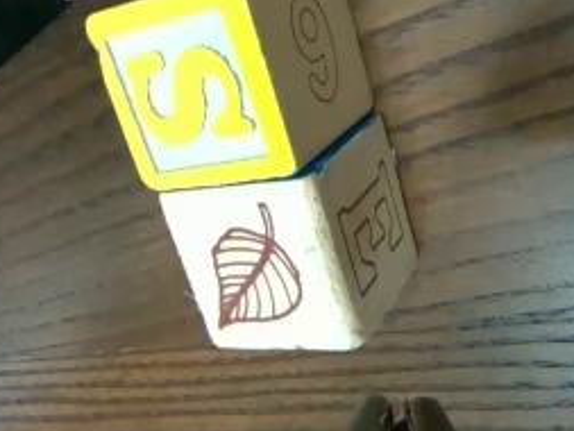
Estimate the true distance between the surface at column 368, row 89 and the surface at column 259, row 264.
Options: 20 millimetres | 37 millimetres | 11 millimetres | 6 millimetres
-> 37 millimetres
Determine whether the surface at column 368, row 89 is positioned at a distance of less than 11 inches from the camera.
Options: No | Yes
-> Yes
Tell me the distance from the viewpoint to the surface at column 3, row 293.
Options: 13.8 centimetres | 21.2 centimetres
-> 21.2 centimetres
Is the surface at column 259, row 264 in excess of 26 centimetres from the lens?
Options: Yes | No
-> No
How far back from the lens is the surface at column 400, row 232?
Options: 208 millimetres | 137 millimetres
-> 137 millimetres
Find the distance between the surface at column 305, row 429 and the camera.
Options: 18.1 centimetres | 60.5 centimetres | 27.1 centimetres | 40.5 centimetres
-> 18.1 centimetres
